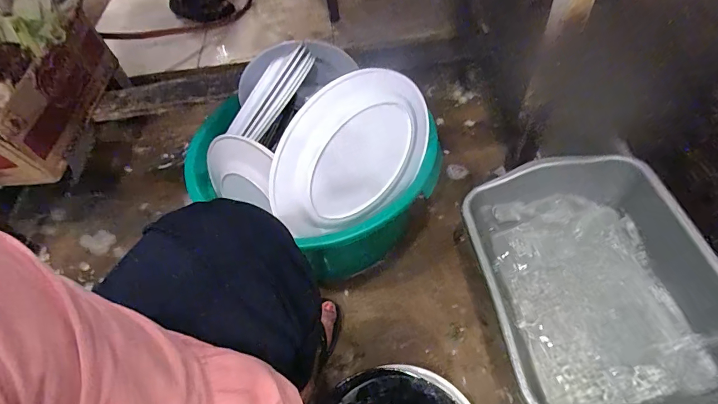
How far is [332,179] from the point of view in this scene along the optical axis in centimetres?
59.8

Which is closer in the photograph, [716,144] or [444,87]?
[716,144]

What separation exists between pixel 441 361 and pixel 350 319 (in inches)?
6.70

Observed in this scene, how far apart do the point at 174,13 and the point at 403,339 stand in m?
1.37

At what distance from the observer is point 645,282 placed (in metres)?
0.66

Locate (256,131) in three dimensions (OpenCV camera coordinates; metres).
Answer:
(-0.159, -0.108, 0.637)

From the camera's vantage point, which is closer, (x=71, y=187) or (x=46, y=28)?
(x=46, y=28)

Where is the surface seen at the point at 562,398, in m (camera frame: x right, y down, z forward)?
(0.298, 0.289, 0.611)

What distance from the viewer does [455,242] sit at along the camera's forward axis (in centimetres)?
81.7

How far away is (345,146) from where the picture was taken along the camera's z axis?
0.60 m

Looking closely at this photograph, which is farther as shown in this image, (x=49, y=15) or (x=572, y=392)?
(x=49, y=15)

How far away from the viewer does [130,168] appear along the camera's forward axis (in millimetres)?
1030

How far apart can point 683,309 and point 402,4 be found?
1017mm

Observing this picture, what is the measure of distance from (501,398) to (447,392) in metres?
0.11

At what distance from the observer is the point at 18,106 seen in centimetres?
79.1

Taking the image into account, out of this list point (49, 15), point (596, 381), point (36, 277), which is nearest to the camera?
point (36, 277)

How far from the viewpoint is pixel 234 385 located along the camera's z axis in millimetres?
276

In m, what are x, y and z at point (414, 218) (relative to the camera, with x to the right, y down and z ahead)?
(0.115, 0.033, 0.859)

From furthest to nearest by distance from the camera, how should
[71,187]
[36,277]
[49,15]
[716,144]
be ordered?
[71,187] > [49,15] > [716,144] > [36,277]

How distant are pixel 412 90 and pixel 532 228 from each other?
34.3 cm

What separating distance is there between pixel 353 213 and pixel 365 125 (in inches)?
5.24

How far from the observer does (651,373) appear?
59.8 centimetres

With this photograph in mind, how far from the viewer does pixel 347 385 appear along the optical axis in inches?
23.95
